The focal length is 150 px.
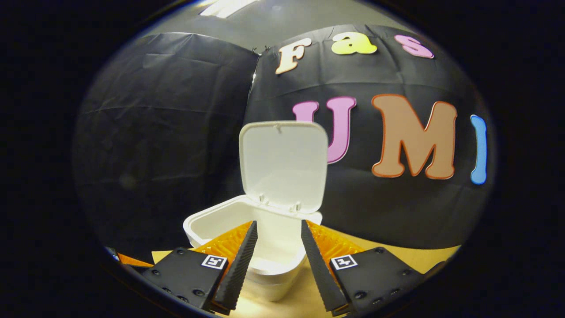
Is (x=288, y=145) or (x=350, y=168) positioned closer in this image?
(x=288, y=145)

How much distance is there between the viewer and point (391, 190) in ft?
1.275

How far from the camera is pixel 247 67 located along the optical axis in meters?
0.822

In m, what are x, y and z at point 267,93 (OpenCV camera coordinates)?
(-0.071, -0.544, 0.757)

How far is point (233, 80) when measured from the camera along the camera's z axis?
2.551ft

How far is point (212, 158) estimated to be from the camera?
811 millimetres

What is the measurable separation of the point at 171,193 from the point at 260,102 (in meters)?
0.830

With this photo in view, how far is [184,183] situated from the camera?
71.7 centimetres

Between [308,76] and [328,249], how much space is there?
77.1 cm

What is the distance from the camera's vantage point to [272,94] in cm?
73.2

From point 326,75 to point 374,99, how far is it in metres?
0.268

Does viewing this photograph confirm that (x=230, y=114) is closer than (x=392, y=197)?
No

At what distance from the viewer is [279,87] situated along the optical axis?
691 mm

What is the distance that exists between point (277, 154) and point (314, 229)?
0.171 meters

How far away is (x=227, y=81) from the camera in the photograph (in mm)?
749

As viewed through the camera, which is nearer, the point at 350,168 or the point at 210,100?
the point at 350,168

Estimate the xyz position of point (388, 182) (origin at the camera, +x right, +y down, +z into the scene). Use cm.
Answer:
(37.3, 3.5, 39.5)
